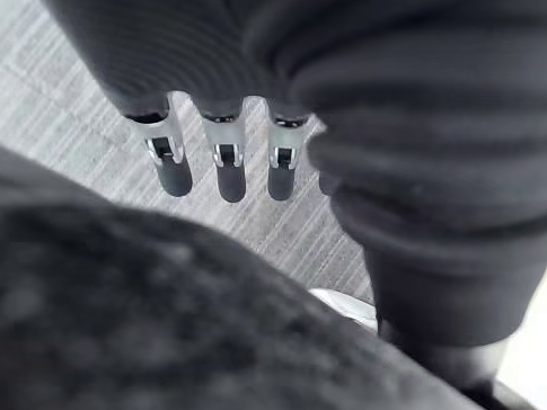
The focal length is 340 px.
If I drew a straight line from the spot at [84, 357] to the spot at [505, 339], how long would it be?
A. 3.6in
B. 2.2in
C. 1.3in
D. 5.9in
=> A.
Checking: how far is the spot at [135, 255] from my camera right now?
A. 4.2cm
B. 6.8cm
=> B.
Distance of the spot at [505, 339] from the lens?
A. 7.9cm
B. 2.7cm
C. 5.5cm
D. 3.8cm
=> A.
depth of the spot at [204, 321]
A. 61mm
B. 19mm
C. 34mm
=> A.
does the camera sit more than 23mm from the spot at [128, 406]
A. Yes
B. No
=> A.
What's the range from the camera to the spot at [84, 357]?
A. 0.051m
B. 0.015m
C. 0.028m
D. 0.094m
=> A.
